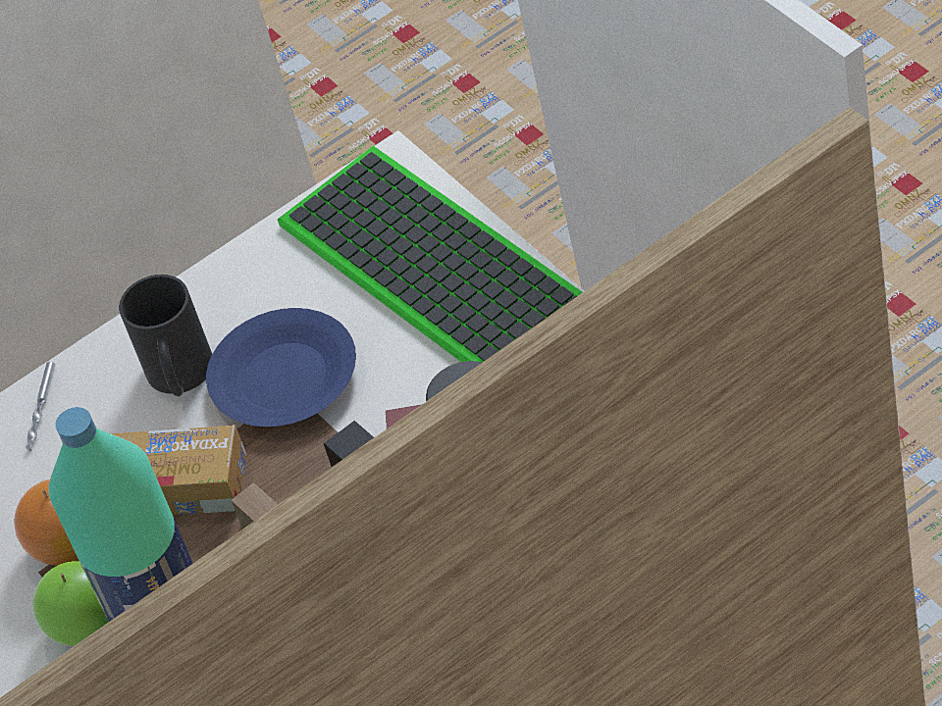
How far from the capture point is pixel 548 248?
13.008ft

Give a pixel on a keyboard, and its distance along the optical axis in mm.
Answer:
(426, 257), 2732 mm

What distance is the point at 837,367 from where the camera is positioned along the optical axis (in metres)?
2.182

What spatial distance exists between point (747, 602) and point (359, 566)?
1.537ft

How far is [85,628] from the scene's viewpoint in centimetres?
247.8

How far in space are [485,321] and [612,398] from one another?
0.653m

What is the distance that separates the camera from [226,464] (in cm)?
256.9

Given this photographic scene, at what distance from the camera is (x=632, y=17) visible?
2680mm

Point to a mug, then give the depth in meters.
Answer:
(166, 333), 2.633 meters

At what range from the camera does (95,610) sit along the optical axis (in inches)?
97.55

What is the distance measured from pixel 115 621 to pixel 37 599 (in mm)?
658

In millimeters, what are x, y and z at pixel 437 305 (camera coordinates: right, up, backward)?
(-33, 46, -2693)

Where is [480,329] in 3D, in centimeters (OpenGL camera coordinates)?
(0.9, 2.2, -266.2)

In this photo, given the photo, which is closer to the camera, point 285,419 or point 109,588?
point 109,588

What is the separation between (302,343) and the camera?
270.3 cm

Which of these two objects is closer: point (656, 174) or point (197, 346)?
point (197, 346)

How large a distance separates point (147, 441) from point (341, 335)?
0.218m

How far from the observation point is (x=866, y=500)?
7.631 feet

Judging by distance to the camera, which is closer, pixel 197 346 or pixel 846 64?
pixel 846 64
